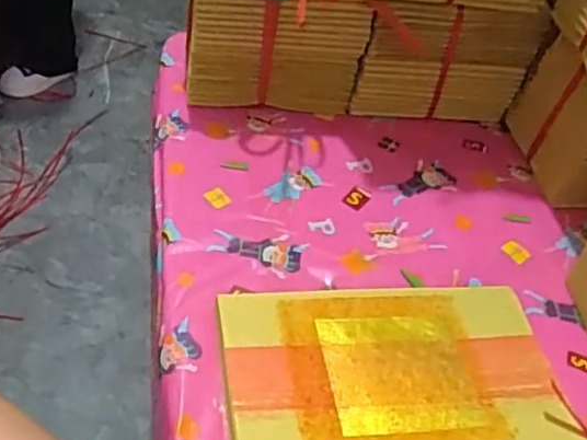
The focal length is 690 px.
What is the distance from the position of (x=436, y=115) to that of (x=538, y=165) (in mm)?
110

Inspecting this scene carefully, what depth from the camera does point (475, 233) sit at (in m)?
0.62

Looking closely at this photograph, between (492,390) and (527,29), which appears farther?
(527,29)

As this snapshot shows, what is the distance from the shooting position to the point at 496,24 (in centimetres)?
64.1

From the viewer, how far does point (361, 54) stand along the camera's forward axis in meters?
0.65

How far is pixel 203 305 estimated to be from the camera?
0.51 metres

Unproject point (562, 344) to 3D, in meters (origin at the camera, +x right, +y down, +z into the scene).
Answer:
(0.202, 0.094, 0.556)

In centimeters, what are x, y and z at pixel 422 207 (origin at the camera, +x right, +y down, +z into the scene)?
(11.3, -1.2, 63.4)

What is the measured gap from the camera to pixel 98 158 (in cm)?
166.4

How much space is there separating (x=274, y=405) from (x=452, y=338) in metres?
0.15

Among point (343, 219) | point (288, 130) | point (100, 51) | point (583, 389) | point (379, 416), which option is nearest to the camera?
point (379, 416)

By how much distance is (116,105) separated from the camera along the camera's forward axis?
183.9 cm

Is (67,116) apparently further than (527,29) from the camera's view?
Yes

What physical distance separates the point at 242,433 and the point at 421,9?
0.40 m

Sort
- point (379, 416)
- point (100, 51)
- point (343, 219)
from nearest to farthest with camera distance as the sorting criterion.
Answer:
point (379, 416)
point (343, 219)
point (100, 51)

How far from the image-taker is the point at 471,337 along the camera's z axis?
20.88 inches

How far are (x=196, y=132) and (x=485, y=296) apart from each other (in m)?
0.30

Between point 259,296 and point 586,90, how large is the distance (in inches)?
13.03

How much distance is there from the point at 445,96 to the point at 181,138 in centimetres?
26.8

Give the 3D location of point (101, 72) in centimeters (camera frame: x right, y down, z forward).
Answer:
(-54.3, -41.7, 189.6)

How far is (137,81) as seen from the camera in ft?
6.45

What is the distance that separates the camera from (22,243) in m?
1.44

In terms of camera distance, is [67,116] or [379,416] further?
[67,116]
